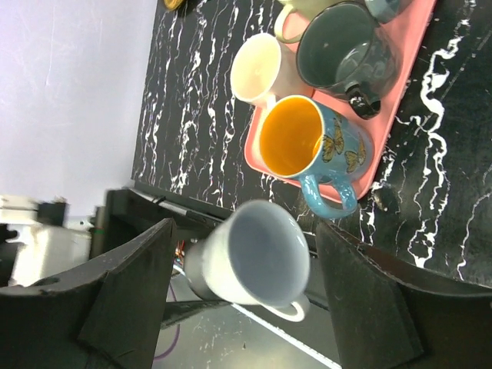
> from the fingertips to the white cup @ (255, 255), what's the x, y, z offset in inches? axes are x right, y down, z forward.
(0.3, 1.4, 3.7)
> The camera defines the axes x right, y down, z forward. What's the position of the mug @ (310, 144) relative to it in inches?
(3.1, -2.2, 15.4)
